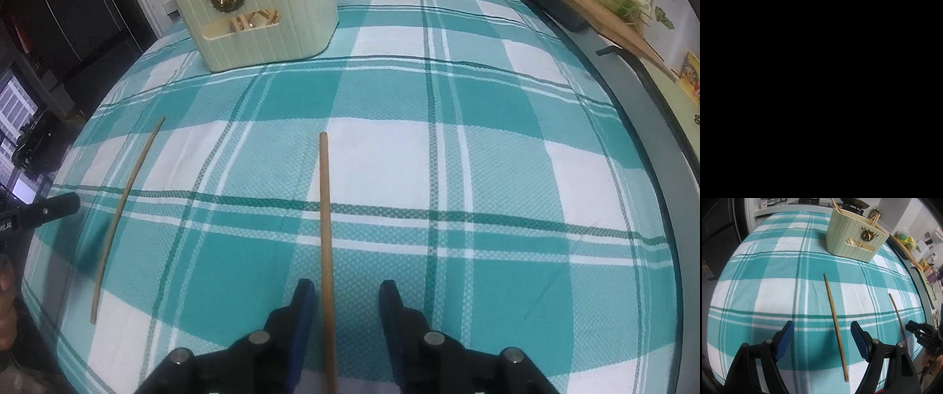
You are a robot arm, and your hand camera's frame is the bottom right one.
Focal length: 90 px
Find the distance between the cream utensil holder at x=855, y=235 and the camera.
18.0 centimeters

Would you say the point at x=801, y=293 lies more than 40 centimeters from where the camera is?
no

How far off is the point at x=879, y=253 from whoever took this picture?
33.4 centimeters

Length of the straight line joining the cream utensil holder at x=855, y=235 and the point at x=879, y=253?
24.4 centimeters

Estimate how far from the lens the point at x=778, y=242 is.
23.1 centimeters

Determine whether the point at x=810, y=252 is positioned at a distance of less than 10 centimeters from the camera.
no

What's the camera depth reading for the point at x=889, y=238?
44.9 centimeters

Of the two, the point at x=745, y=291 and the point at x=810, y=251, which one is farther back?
the point at x=810, y=251

